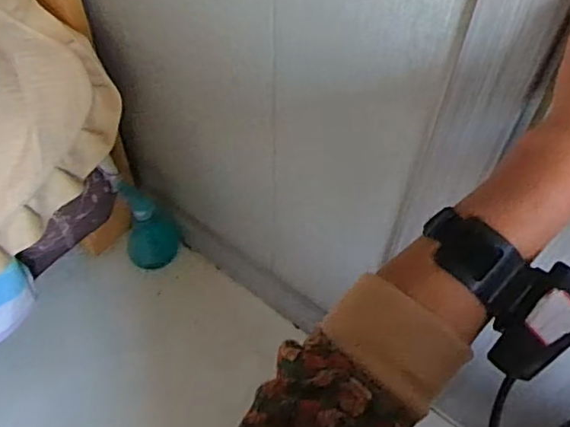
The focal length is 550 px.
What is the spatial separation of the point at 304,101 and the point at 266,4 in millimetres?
123

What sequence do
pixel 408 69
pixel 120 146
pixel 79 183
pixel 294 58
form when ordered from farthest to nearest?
pixel 120 146 > pixel 79 183 > pixel 294 58 > pixel 408 69

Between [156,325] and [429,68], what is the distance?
2.613ft

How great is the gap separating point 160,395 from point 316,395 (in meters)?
0.857

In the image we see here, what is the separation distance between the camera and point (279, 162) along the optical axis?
731 millimetres

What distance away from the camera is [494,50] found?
0.402m

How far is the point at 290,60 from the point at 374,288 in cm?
32.1

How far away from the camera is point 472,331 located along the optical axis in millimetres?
340

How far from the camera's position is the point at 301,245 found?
2.701ft

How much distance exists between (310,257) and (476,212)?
502 mm

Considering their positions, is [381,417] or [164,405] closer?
[381,417]

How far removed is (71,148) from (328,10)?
17.60 inches

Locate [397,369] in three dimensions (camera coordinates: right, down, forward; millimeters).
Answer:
(64, 88, 325)

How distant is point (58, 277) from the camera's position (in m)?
0.971

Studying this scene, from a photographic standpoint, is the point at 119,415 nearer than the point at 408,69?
No

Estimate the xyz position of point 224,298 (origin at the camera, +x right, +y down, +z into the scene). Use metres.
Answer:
(-0.118, 0.166, 1.109)

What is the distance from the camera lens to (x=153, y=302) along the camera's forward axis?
1076mm

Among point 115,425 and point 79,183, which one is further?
point 115,425

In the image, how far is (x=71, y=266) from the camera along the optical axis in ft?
3.232

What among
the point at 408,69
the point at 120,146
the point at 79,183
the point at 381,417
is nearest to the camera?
the point at 381,417

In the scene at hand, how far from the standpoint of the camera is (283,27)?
21.53 inches

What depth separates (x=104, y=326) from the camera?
1.042 m

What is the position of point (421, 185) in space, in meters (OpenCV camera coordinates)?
(0.138, -0.029, 0.558)
